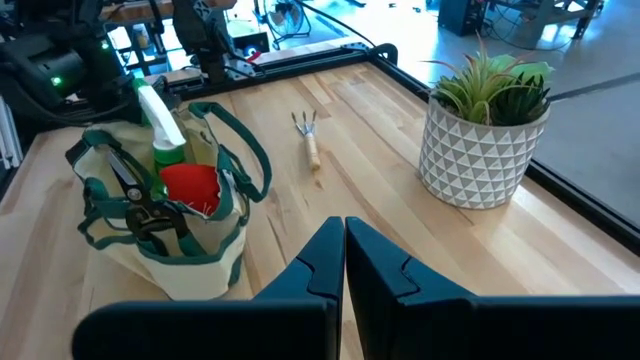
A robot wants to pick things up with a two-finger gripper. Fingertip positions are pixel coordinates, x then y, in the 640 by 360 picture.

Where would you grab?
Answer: [[300, 155], [322, 152]]

